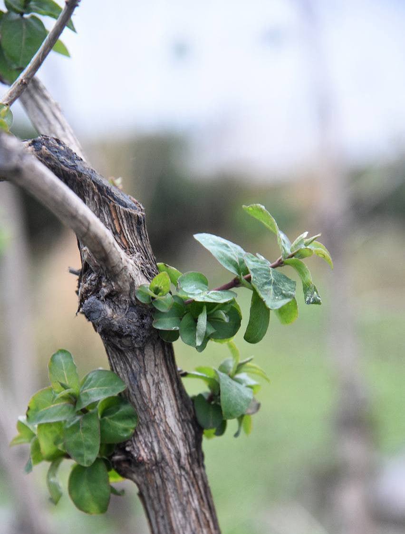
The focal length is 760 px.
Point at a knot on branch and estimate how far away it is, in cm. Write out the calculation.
Location: (120, 321)
Endpoints: (82, 305), (151, 335)
Size in pixels = √((151 - 82)² + (335 - 305)²) = 75 px
Actual size ≈ 3.8 cm
Distance = focal length · actual size / size in pixels = 760 · 3.8 / 75 = 38.5 cm
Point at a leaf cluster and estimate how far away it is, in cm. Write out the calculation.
Location: (222, 303)
Endpoints: (153, 321), (327, 253)
Size in pixels = √((327 - 153)² + (321 - 253)²) = 187 px
Actual size ≈ 9.5 cm
Distance = focal length · actual size / size in pixels = 760 · 9.5 / 187 = 38.6 cm
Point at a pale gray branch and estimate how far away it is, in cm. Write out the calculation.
Location: (48, 116)
Endpoints: (27, 87), (82, 158)
Size in pixels = √((82 - 27)² + (158 - 87)²) = 90 px
Actual size ≈ 5.4 cm
Distance = focal length · actual size / size in pixels = 760 · 5.4 / 90 = 45.6 cm
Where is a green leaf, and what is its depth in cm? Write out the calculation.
Location: (270, 282)
Endpoints: (245, 254), (287, 302)
Size in pixels = √((287 - 245)² + (302 - 254)²) = 64 px
Actual size ≈ 3.1 cm
Distance = focal length · actual size / size in pixels = 760 · 3.1 / 64 = 36.8 cm
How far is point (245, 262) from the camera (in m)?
0.377
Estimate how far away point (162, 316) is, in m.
0.382
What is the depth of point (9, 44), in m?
0.441
